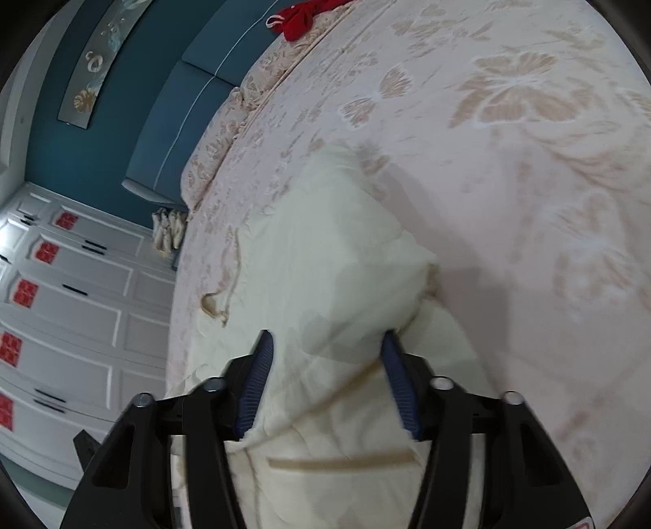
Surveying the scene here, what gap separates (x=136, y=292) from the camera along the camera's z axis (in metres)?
1.398

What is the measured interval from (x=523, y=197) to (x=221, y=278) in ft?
1.694

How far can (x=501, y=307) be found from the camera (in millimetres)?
116

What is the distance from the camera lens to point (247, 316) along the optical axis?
0.962 feet

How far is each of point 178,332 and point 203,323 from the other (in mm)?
425

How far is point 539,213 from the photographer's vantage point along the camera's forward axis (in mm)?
107

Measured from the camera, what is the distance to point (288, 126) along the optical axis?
1.609ft

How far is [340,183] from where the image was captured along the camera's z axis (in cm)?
18.6

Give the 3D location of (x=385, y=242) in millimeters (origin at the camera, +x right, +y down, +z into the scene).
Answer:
(33, -18, 138)

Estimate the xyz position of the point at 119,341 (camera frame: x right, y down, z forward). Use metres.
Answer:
(-1.257, 0.406, 1.099)

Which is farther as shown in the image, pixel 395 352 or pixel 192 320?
pixel 192 320

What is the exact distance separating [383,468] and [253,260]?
27.5 cm

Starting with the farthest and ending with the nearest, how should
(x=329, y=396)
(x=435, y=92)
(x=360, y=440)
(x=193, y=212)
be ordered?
(x=193, y=212)
(x=435, y=92)
(x=329, y=396)
(x=360, y=440)

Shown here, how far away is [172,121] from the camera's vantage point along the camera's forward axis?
1149 millimetres

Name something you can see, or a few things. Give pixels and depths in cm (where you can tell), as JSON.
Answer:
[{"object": "tan pocket strip", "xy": [341, 462], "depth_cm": 13.0}, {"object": "pale pink floral cover", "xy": [529, 134]}, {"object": "teal headboard", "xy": [212, 101], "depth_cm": 112.5}]

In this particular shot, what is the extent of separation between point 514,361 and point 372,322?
83mm

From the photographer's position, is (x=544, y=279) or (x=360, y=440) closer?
(x=544, y=279)

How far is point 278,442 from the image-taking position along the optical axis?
0.184 m
